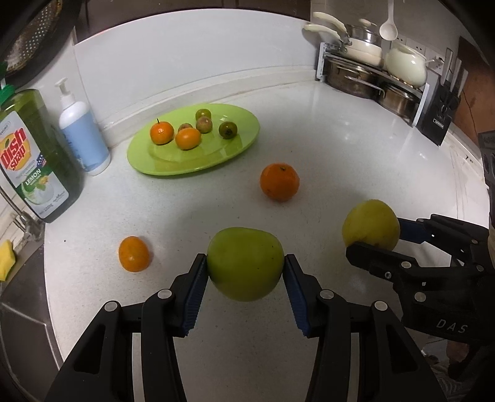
<question>From the camera's view, which side of the green apple faces away from the small orange located at (134, 254), left or right, so a sideways reach there won't hit the small orange located at (134, 254)?</question>
<answer>right</answer>
<question>If the two objects were slid sideways until they lined up along the camera's line of sight, which would be blocked from view, the large orange located at (279, 182) or the green apple?</question>
<answer>the large orange</answer>
<question>Which way would a fan aimed from the small orange located at (134, 254) at the green apple push the air, left or right as seen by the camera?</question>
<answer>right</answer>
<question>Advising a photographer using on-camera flash on two matching objects: which risks being underexposed, the green apple or the small orange located at (134, 254)?</question>
<answer>the small orange</answer>
